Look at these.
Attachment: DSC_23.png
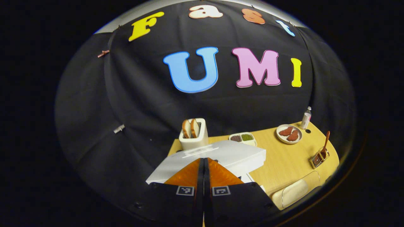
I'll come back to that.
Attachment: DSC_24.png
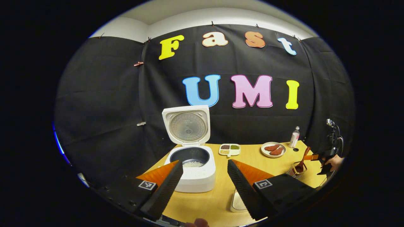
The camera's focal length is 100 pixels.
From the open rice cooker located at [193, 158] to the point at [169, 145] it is 0.55 m.
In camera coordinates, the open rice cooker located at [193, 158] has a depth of 0.56 m.
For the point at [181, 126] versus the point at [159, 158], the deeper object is the point at [159, 158].
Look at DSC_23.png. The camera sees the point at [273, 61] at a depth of 0.45 m.
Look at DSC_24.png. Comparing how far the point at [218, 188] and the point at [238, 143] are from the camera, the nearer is the point at [218, 188].
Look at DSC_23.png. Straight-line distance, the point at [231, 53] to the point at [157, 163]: 1.21 m.
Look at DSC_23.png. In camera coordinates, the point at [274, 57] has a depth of 0.43 m.
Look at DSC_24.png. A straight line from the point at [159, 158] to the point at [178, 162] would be 1.13 m long.
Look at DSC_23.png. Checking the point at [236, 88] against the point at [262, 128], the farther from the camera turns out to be the point at [262, 128].
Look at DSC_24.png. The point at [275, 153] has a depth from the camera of 0.53 m.
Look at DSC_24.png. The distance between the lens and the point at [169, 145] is 1.01 m.
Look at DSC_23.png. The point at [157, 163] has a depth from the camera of 0.85 m.
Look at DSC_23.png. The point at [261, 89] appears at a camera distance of 0.56 m.
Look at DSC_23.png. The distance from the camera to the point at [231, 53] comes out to 0.46 m.
